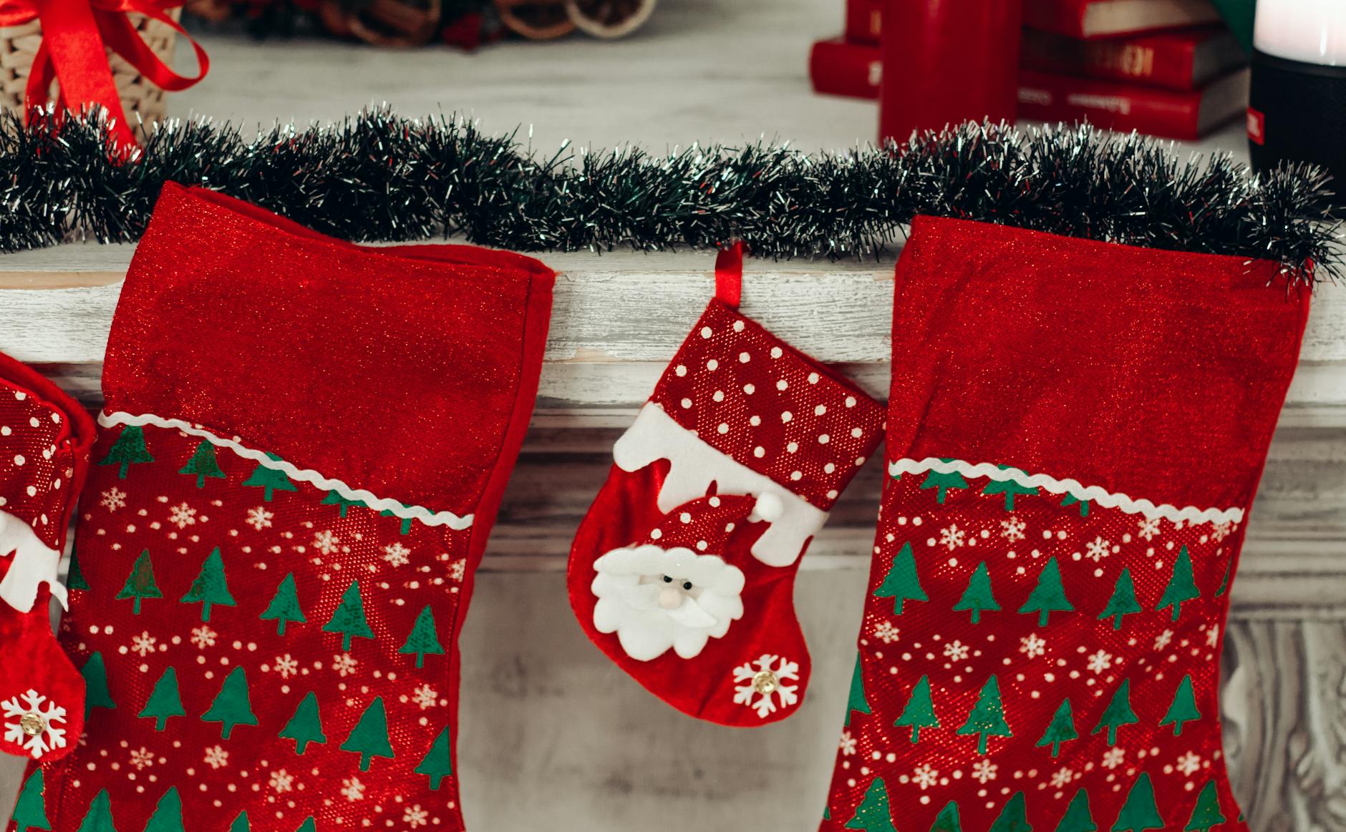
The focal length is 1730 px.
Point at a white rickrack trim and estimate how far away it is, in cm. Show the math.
Pixel: (295, 471)
Opposite edges: (99, 414), (467, 527)
Size in the image = sqrt((467 - 99)^2 + (527 - 414)^2) = 385 px
Actual size ≈ 15.3 cm
Distance = focal length * actual size / size in the image = 1730 * 15.3 / 385 = 68.8 cm
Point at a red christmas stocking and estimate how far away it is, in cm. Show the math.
Pixel: (717, 518)
Opposite edges: (673, 703), (734, 255)
Size in the image = sqrt((734 - 673)^2 + (703 - 255)^2) = 452 px
Actual size ≈ 18.1 cm
Distance = focal length * actual size / size in the image = 1730 * 18.1 / 452 = 69.3 cm
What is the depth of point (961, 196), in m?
0.669
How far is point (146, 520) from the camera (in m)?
0.693
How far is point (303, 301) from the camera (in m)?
0.668
